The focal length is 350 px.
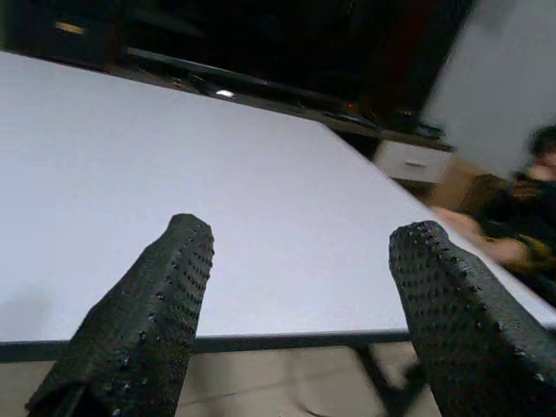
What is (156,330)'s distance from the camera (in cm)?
6.2

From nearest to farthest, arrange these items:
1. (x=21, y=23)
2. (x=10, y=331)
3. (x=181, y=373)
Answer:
(x=181, y=373)
(x=10, y=331)
(x=21, y=23)

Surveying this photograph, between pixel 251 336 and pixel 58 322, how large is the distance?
4.04 inches

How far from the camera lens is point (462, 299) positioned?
0.223 ft

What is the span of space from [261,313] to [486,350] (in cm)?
17.6

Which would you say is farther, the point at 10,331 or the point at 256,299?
the point at 256,299

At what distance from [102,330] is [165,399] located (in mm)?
20

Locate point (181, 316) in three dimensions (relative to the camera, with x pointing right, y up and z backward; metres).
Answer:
(-0.021, -0.024, -0.074)

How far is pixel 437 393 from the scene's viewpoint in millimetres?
74

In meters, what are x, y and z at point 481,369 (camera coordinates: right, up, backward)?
(0.036, -0.030, -0.062)

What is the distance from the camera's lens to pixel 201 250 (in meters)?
0.092

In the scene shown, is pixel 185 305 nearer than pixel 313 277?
Yes

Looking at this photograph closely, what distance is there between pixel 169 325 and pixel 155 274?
0.034 feet

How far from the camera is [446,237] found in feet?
0.285

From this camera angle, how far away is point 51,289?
0.191 meters

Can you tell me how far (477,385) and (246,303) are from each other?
0.179 metres

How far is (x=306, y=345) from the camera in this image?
225 mm

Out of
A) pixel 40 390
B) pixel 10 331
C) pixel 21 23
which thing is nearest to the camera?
pixel 40 390

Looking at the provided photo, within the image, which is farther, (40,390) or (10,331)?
(10,331)

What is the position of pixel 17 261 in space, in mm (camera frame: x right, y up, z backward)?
(-154, -34, -203)

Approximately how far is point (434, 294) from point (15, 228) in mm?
255

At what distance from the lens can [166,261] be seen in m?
0.072

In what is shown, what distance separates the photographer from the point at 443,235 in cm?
8.6
